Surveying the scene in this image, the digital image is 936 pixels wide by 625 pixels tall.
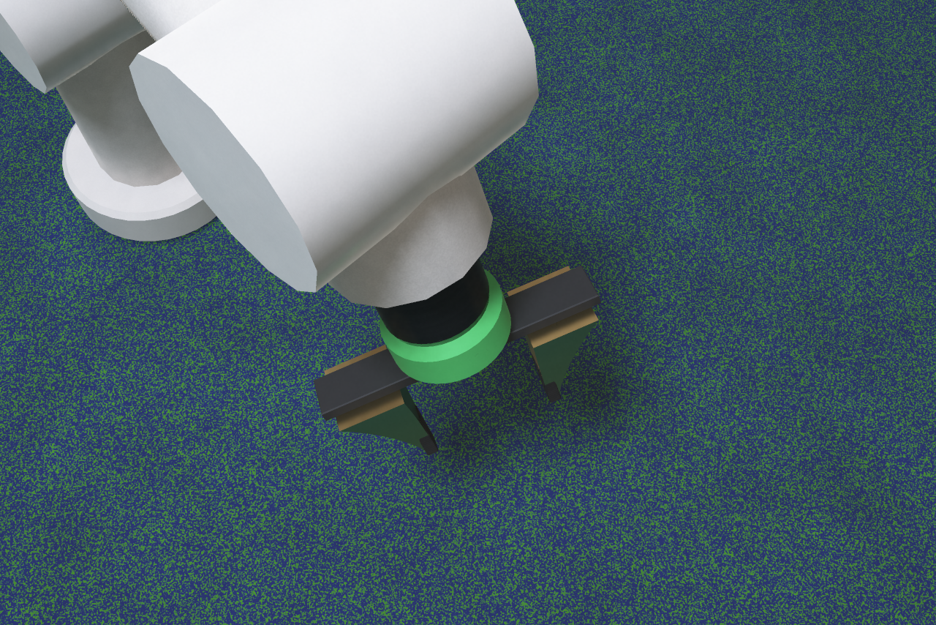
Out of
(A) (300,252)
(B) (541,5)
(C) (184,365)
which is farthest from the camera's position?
(B) (541,5)

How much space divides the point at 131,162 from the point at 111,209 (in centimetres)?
3.8

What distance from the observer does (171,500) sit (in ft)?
1.889

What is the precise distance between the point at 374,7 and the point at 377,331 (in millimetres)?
374

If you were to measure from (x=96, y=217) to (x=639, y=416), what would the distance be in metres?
0.396

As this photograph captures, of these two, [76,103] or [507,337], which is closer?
[507,337]

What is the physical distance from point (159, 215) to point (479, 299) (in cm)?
33.8

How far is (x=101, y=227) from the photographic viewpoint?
2.151 feet

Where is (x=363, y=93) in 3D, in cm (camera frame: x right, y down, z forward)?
(-3.1, -6.4, 26.9)

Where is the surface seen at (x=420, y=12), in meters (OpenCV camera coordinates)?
(-0.014, -0.090, 0.278)

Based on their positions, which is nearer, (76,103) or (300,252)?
(300,252)

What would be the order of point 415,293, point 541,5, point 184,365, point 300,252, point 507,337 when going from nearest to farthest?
point 300,252
point 415,293
point 507,337
point 184,365
point 541,5

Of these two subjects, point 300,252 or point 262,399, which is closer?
point 300,252

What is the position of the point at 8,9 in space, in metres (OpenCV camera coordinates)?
(-0.229, -0.151, 0.461)

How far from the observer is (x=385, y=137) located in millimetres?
276

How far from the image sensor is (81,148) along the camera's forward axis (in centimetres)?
65.0

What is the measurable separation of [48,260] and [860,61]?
0.643m

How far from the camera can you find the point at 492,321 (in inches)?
15.14

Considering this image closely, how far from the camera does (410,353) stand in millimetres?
385

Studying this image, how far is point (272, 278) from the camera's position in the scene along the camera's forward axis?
648mm

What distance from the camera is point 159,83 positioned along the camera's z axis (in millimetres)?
279

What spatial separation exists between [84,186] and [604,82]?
396 millimetres

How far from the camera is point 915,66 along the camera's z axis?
750mm
